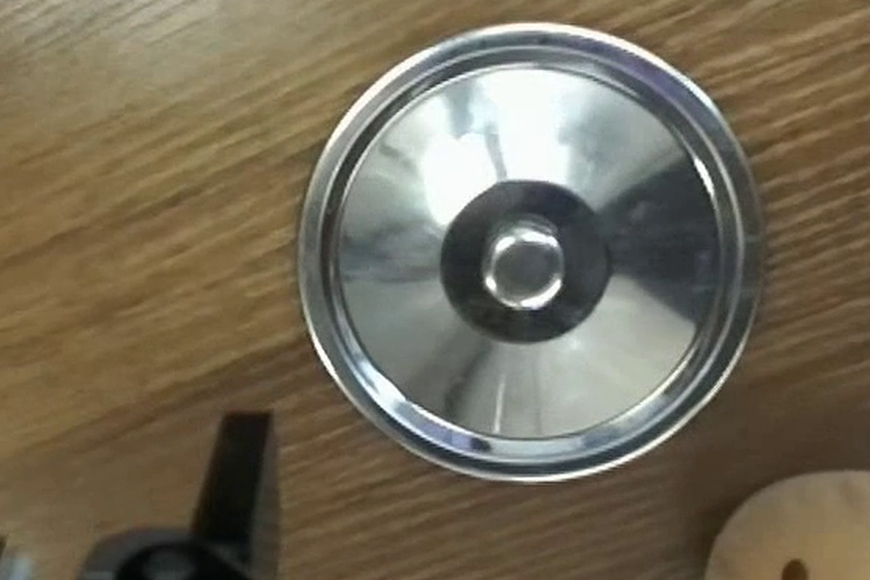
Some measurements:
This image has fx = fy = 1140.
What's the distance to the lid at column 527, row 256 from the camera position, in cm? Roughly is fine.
24
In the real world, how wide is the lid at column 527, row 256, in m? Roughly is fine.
0.10
